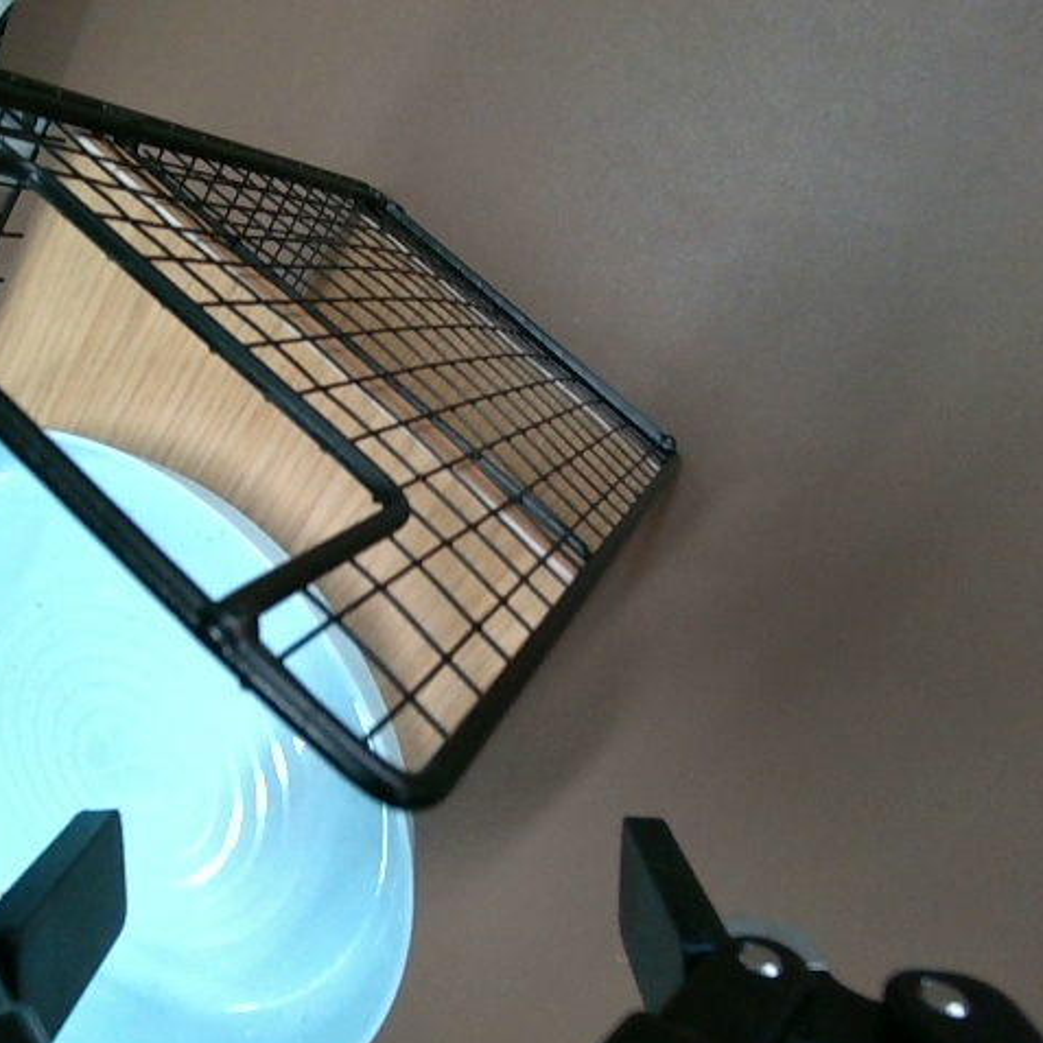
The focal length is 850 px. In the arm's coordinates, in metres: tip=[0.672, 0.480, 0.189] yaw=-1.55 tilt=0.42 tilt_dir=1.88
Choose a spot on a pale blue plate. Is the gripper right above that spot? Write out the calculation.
Pale blue plate: at (60, 722)
Spot straight below the gripper: (441, 761)
Error right in the image ≈ -0.111 m
Error up in the image ≈ -0.008 m, ignoring height (the point only appears above the landing spot because of the viewpoint)
Image right, in the arm's axes = (cos(yaw), sin(yaw)) = (cos(-1.55), sin(-1.55)) = (0.021, -1.000)
Image up, in the arm's axes = (-sin(yaw), cos(yaw)) = (1.000, 0.021)
Move = error right · image right + error up · image up = -0.111 · (0.021, -1.000) + (-0.008) · (1.000, 0.021) = (-0.010, 0.111) m
Goal = tip + move = (0.672, 0.480) + (-0.010, 0.111) = (0.662, 0.591) m
Distance to move = √((-0.010)² + 0.111²) = 0.111 m
Lined up (within 0.02 m)? 0.111 ≥ 0.02, so no
